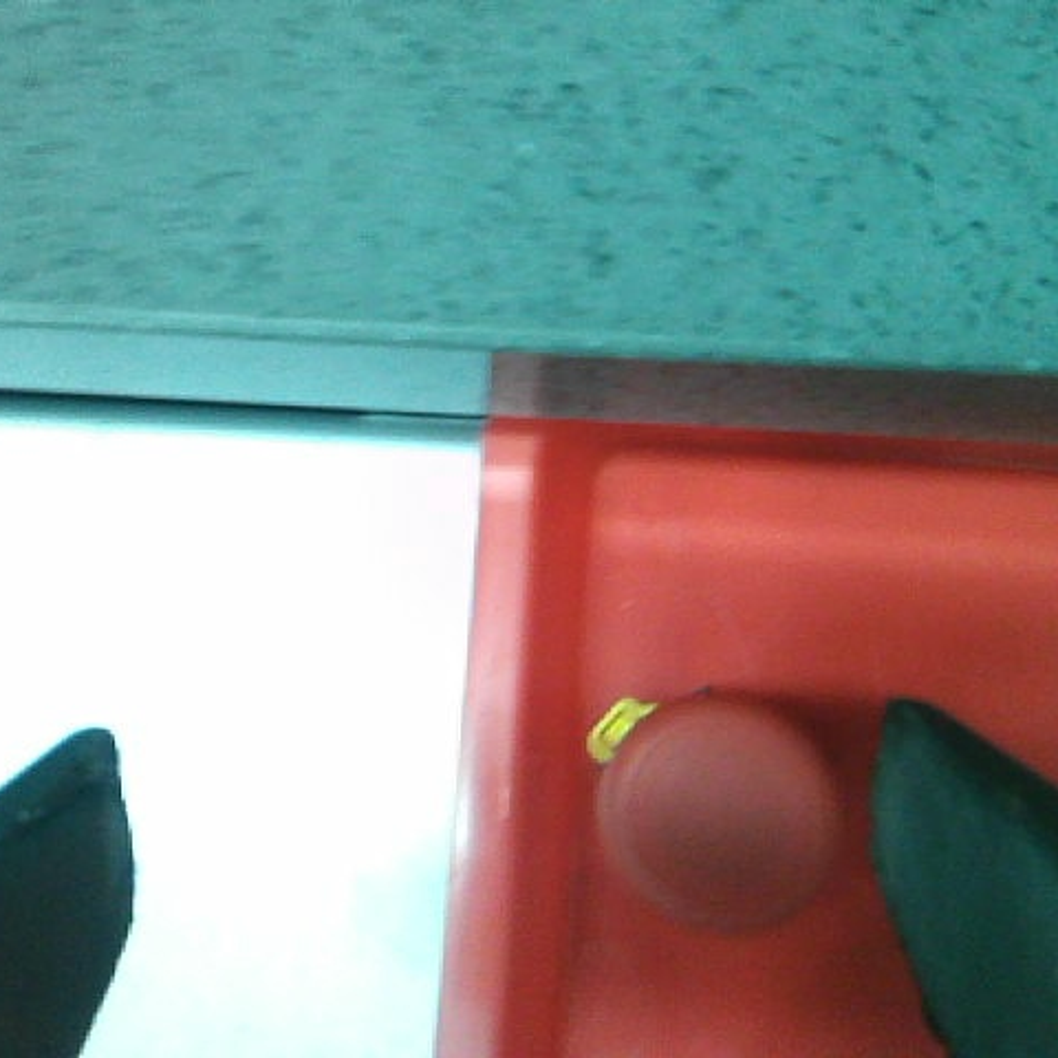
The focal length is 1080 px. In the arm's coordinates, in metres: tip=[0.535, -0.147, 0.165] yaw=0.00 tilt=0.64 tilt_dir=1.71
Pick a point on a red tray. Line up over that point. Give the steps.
Red tray: at (829, 578)
Going straight down, the gripper lands at: (578, 802)
Offset right in the image ≈ 0.060 m
Offset up in the image ≈ 0.049 m
Image right, in the arm's axes = (cos(yaw), sin(yaw)) = (cos(0.00), sin(0.00)) = (1.000, 0.000)
Image up, in the arm's axes = (-sin(yaw), cos(yaw)) = (0.000, 1.000)
Move = offset right × image right + offset up × image up = 0.060 × (1.000, 0.000) + 0.049 × (0.000, 1.000) = (0.060, 0.049) m
Target = tip + move = (0.535, -0.147) + (0.060, 0.049) = (0.595, -0.098) m
Length of the move = √(0.060² + 0.049²) = 0.077 m
Lined up before the move (within 0.02 m)? 0.077 ≥ 0.02, so no
